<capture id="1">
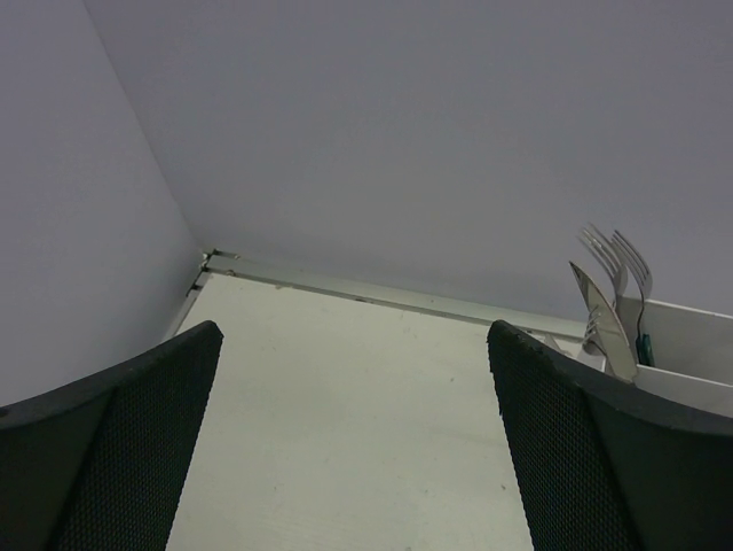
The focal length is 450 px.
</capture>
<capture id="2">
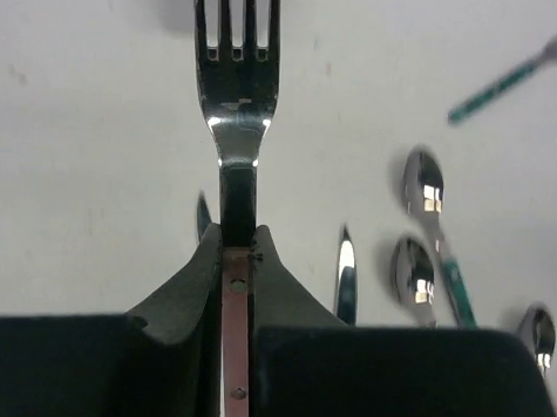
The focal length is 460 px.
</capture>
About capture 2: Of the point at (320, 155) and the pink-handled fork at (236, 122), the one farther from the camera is the point at (320, 155).
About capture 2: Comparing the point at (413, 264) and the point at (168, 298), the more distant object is the point at (413, 264).
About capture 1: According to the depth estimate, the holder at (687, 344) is 14 inches from the camera.
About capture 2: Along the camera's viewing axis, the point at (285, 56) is 16 inches out.
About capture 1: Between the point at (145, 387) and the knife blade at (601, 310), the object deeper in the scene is the knife blade at (601, 310).
